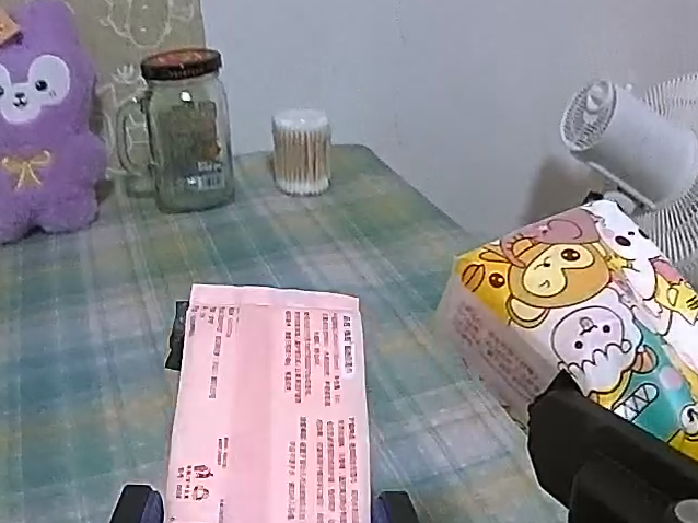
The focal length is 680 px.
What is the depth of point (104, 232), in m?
0.60
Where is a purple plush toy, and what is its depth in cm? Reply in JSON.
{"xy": [27, 126], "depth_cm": 55.6}
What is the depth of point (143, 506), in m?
0.11
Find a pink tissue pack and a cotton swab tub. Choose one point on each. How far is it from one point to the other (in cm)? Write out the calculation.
Pink tissue pack: pixel (267, 476), depth ≈ 12.5 cm
Cotton swab tub: pixel (300, 153), depth ≈ 62.2 cm
Gap across the image ≈ 20.0 cm
Depth gap = 62.2 - 12.5 = 49.7 cm
Distance = √(gap across the image² + depth gap²) = √(20.0² + 49.7²) = 53.6 cm
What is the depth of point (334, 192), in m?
0.65
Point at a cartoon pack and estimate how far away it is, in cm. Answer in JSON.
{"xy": [601, 334], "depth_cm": 11.0}
